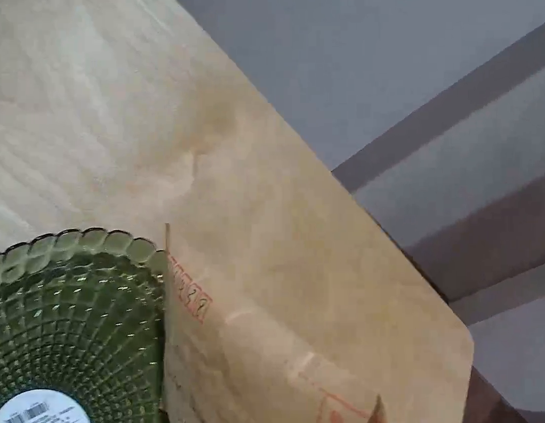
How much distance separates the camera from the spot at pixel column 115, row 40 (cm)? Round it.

Roughly 37cm.

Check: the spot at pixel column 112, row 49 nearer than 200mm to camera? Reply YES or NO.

NO

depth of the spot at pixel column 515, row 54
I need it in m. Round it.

Maybe 1.34m.

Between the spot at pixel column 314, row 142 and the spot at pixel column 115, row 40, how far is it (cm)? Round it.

Approximately 119cm.

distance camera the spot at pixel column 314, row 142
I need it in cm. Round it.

Roughly 154cm from the viewpoint.

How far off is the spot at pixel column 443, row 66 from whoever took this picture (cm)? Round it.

It's 127cm away.

